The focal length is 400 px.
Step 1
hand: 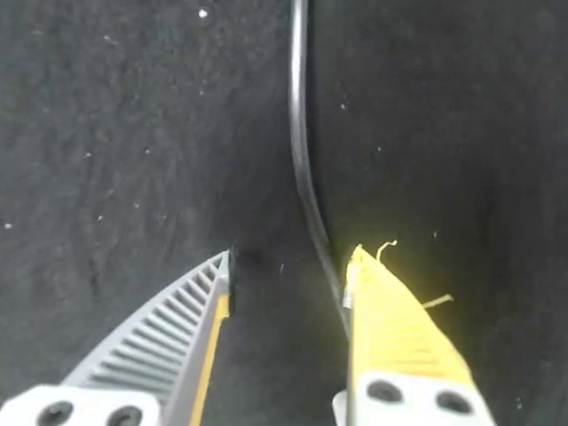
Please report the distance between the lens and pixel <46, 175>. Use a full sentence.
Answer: Pixel <46, 175> lies at roughly 5.0 in from the camera.
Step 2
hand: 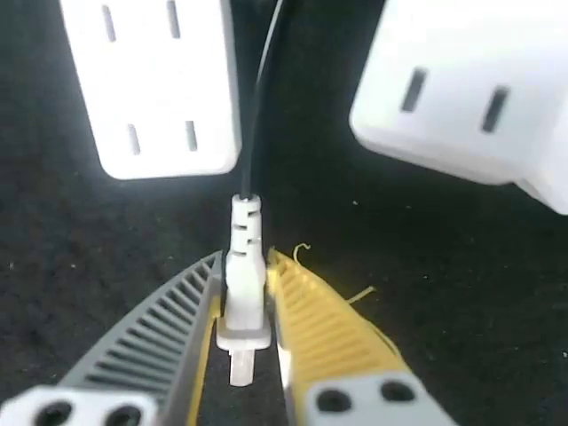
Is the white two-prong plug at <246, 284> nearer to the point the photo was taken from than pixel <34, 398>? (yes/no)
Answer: No
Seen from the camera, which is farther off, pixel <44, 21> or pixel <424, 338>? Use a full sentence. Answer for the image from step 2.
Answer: Comparing how far pixel <44, 21> and pixel <424, 338> are from the camera, the farther is pixel <424, 338>.
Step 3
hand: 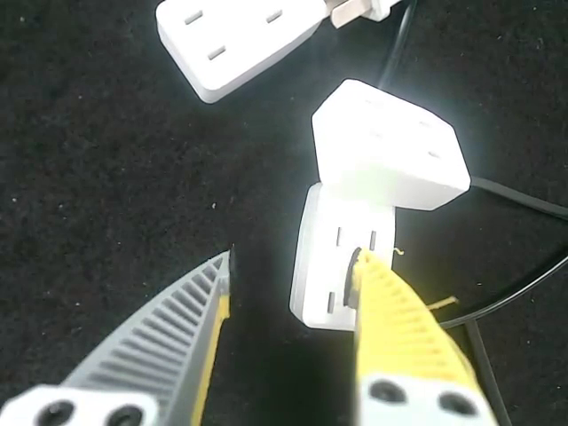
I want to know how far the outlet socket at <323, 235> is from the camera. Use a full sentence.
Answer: The distance between the lens and the outlet socket at <323, 235> is 5.2 in.
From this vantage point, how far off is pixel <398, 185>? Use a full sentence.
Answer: Pixel <398, 185> is at a depth of 4.9 in.
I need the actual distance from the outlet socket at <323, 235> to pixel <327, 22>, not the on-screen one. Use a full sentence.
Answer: Between the outlet socket at <323, 235> and pixel <327, 22>, the distance is 3.4 in.
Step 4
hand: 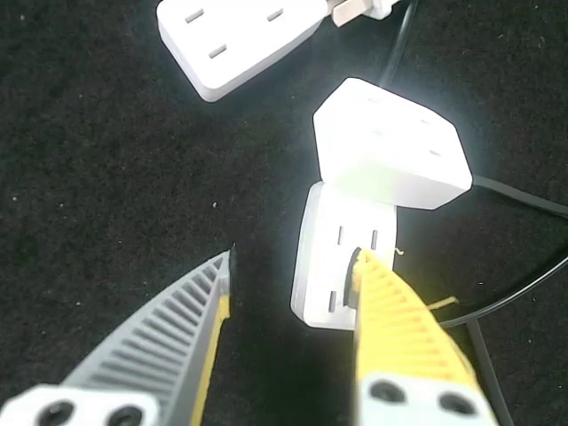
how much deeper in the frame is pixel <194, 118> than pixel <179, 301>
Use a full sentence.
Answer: Seen from the camera, pixel <194, 118> lies further off than pixel <179, 301> by about 1.7 in.
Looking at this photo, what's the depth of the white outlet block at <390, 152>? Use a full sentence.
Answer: The white outlet block at <390, 152> lies at roughly 4.6 in from the camera.
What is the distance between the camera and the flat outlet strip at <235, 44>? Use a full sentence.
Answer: Relative to the camera, the flat outlet strip at <235, 44> sits at a depth of 5.0 in.
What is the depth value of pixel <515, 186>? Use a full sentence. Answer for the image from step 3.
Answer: The camera is separated from pixel <515, 186> by 6.8 in.
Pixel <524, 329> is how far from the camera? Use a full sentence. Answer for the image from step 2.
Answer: Pixel <524, 329> sits 5.2 in from the camera.
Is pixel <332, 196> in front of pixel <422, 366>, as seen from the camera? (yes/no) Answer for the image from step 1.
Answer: No
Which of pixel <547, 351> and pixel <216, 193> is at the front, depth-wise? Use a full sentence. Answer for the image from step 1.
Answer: Of pixel <547, 351> and pixel <216, 193>, the one in front from the camera's view is pixel <216, 193>.
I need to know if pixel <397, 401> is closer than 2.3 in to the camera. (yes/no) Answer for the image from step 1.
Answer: No
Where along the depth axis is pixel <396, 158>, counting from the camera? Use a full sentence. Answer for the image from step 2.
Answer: Pixel <396, 158> appears at a camera distance of 4.4 in.
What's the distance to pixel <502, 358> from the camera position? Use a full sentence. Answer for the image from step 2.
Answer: Seen from the camera, pixel <502, 358> lies at a depth of 5.4 in.
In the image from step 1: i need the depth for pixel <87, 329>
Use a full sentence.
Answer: The distance between the lens and pixel <87, 329> is 5.5 in.
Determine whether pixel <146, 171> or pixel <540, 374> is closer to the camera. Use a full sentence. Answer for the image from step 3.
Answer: Weighing pixel <146, 171> against pixel <540, 374> for camera distance, the nearer is pixel <146, 171>.
